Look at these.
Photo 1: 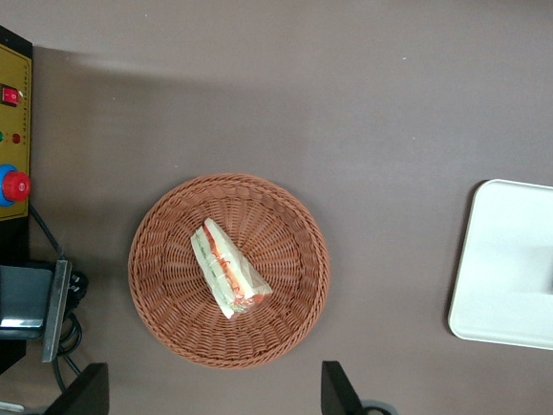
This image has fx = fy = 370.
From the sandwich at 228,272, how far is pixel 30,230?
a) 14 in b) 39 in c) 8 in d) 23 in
a

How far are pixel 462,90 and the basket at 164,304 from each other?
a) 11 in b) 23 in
b

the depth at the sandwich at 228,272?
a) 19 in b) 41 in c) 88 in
a

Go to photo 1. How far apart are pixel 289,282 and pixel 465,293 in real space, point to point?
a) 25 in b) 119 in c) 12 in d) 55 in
c

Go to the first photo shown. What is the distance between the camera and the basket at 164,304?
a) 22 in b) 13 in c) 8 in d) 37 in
a

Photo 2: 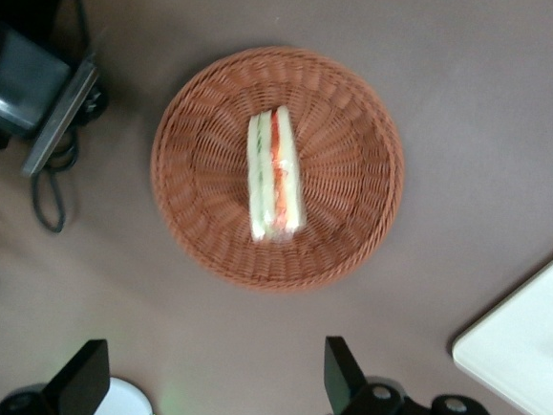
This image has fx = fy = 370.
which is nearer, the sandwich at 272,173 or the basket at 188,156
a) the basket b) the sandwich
b

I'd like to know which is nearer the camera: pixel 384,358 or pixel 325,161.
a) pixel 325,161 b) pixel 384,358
a

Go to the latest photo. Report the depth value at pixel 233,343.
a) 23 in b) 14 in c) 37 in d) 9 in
a

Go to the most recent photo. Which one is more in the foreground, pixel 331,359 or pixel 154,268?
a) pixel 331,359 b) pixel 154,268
a

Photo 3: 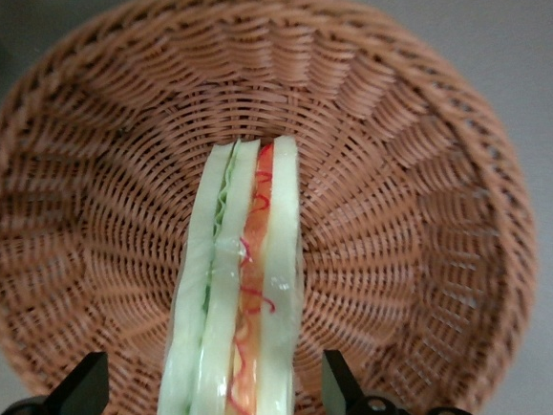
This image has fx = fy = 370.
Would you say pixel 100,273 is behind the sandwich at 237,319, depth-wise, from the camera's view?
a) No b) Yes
b

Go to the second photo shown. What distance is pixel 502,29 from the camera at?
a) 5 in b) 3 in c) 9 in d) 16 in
d

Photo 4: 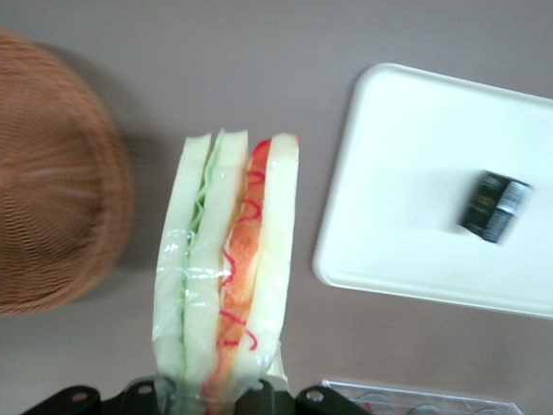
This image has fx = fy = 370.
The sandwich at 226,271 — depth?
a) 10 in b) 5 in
b

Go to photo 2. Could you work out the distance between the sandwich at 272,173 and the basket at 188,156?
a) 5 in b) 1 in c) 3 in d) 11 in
a

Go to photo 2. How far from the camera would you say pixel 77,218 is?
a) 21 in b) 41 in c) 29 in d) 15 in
a

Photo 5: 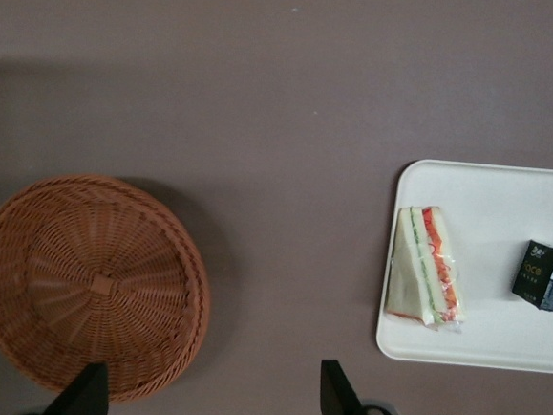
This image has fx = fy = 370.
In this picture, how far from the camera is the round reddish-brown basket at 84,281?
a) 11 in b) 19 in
b

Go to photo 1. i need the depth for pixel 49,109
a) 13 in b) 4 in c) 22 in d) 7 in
c

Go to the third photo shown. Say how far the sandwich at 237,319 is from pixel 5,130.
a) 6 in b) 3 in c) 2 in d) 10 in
a

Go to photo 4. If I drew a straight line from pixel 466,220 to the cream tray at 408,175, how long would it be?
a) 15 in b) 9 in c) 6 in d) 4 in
d

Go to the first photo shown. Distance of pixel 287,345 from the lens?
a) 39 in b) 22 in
b

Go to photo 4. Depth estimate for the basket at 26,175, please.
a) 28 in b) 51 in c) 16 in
c

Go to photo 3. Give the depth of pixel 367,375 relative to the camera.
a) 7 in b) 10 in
b

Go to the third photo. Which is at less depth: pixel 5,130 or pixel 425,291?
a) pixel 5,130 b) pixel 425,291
a

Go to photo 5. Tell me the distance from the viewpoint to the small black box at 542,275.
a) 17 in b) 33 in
a

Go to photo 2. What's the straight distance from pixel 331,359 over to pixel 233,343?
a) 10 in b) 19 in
b

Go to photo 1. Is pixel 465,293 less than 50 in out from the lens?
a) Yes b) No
a

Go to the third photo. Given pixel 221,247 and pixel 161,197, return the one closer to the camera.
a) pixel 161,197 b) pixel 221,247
b

